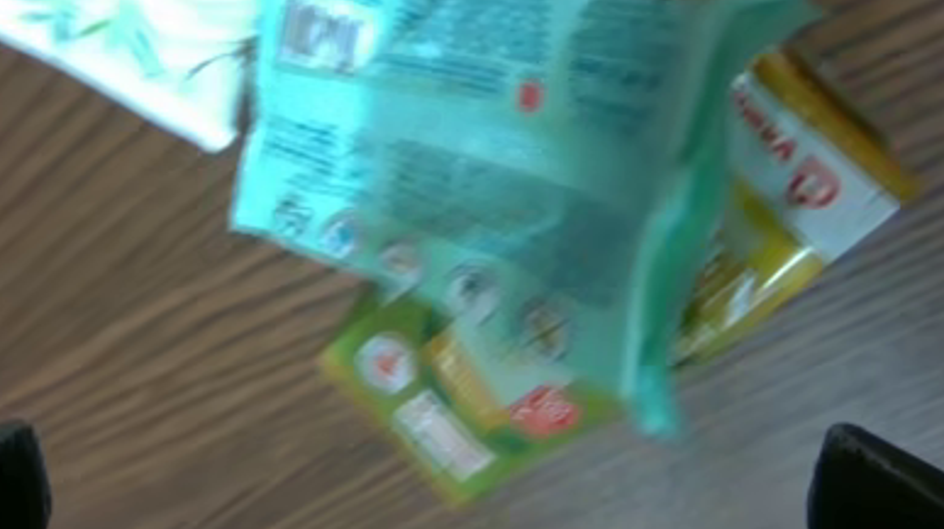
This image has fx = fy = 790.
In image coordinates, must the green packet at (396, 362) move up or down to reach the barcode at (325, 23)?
Up.
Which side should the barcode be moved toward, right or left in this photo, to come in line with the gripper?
Right.
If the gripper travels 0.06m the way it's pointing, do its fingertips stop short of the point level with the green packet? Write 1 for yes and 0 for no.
1
